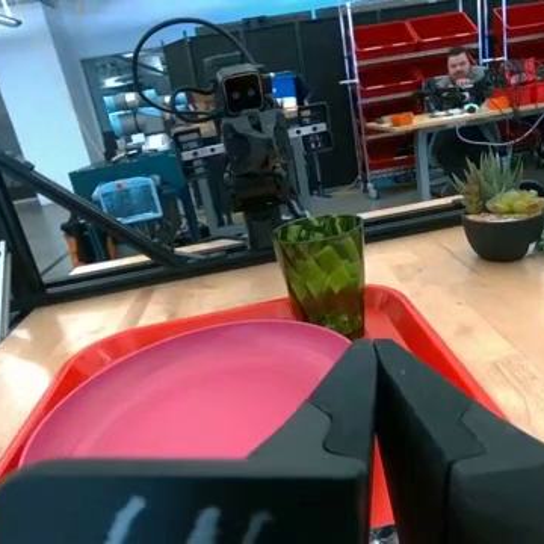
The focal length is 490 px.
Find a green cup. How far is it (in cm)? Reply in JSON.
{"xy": [318, 242], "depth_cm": 43.3}
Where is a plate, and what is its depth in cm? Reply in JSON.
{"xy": [194, 399], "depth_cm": 41.0}
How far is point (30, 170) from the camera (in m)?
0.678
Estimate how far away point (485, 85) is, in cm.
341.3
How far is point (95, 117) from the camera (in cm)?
477.0
